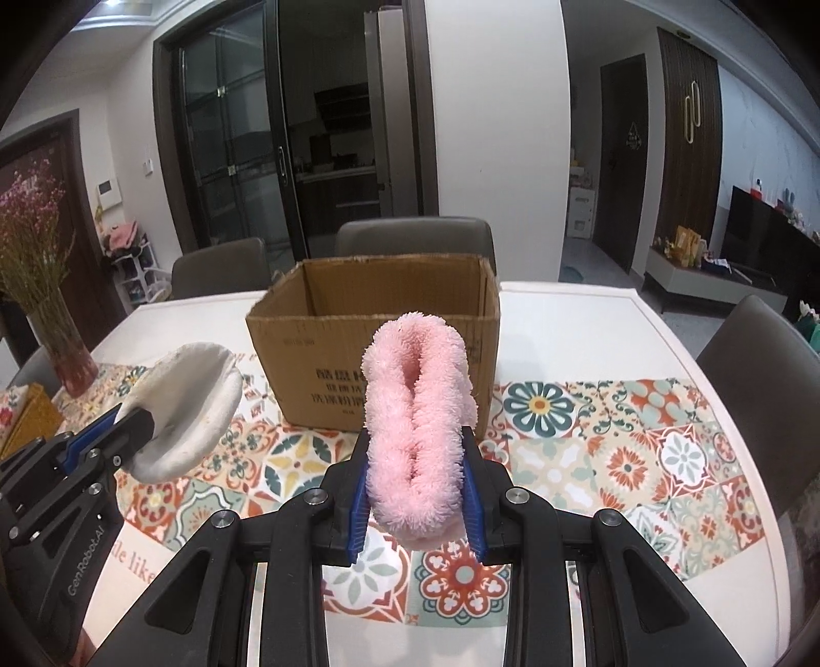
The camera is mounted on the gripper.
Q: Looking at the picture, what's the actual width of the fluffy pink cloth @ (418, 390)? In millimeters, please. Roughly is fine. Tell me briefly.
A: The fluffy pink cloth @ (418, 390) measures 31 millimetres across.
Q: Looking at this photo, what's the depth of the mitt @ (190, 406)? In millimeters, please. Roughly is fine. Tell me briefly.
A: The mitt @ (190, 406) sits 145 millimetres from the camera.
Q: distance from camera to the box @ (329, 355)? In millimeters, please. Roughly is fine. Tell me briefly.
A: The box @ (329, 355) is at a depth of 274 millimetres.
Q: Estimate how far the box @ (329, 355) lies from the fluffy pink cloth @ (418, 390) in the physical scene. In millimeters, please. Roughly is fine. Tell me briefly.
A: The distance from the fluffy pink cloth @ (418, 390) to the box @ (329, 355) is 179 millimetres.
